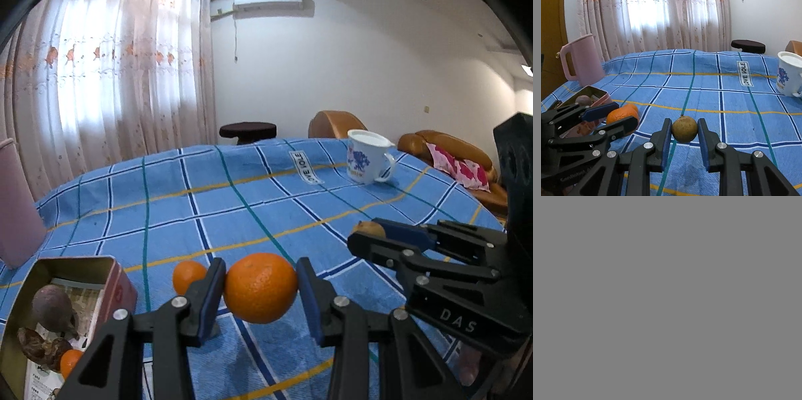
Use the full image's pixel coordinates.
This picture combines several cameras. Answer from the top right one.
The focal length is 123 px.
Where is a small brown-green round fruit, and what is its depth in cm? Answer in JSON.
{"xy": [684, 131], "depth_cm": 10.6}
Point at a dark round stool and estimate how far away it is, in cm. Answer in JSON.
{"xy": [748, 46], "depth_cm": 162.5}
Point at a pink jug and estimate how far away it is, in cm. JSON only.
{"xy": [582, 59], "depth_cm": 37.1}
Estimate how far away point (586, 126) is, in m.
0.189
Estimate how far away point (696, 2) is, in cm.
141.8
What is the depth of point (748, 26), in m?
1.889
